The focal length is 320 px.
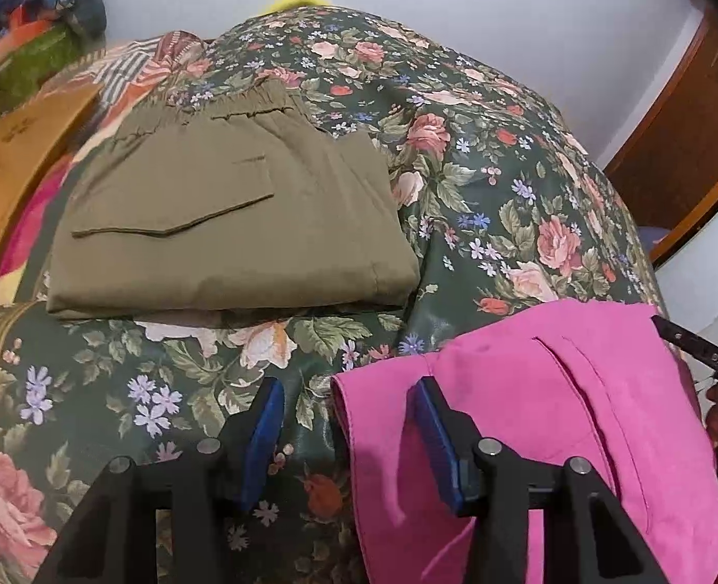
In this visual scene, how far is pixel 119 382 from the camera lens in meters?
0.100

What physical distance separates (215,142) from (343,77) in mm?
264

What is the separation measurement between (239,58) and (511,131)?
1.199 feet

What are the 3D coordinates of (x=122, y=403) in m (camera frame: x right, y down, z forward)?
(-0.094, 0.043, 0.095)

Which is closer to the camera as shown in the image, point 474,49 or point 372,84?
point 372,84

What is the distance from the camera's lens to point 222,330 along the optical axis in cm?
14.5

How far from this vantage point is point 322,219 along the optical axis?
164mm

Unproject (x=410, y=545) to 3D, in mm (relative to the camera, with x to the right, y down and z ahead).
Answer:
(18, 83, 79)

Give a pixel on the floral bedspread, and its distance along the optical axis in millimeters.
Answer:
[503, 190], 244 millimeters

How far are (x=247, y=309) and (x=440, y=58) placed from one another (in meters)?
0.550

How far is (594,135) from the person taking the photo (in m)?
1.524

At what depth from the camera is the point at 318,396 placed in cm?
13.1

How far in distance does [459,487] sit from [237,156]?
192 mm

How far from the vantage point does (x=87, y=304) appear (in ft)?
0.351

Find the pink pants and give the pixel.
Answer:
(581, 411)

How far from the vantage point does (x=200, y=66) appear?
1.109 ft

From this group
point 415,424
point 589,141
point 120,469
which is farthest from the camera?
point 589,141

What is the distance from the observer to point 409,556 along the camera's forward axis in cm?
7.7

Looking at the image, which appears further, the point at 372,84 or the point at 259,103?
the point at 372,84
